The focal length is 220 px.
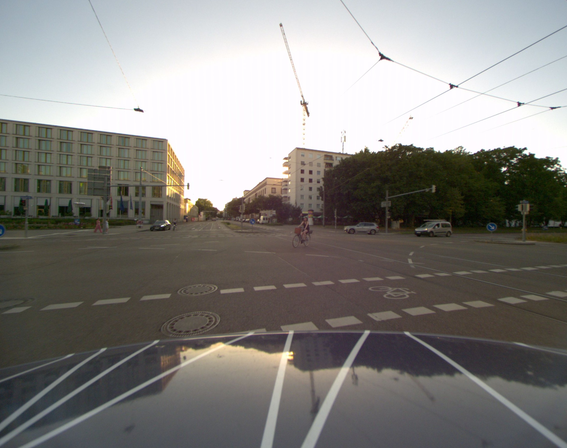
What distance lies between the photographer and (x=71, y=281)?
622cm

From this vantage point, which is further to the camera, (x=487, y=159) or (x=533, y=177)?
(x=533, y=177)

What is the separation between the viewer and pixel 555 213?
4505 centimetres

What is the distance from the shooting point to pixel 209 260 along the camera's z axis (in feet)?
29.7

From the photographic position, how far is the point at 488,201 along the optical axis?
44086mm

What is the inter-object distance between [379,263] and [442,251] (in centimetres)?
580

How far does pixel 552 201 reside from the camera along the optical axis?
148ft

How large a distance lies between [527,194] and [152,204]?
8660cm

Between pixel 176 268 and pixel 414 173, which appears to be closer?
pixel 176 268

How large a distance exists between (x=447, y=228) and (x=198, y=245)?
86.3ft

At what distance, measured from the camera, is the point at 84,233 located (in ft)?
81.0

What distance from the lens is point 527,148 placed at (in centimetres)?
4410

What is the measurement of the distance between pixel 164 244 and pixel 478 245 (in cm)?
2163

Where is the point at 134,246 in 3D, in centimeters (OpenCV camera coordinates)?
(-875, 129, 1362)

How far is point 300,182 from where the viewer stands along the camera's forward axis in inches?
2961

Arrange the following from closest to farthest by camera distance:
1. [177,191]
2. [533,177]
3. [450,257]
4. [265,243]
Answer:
1. [450,257]
2. [265,243]
3. [533,177]
4. [177,191]

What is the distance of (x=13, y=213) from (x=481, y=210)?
92818mm

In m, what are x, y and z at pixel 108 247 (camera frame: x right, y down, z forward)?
(-9.81, 1.29, 13.05)

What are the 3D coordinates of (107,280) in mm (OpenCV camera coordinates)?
(-4716, 1514, 6262)

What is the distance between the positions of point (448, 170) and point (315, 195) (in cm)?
4000

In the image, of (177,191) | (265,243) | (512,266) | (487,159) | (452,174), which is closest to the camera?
(512,266)

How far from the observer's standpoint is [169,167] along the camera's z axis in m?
64.4

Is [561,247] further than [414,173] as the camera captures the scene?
No
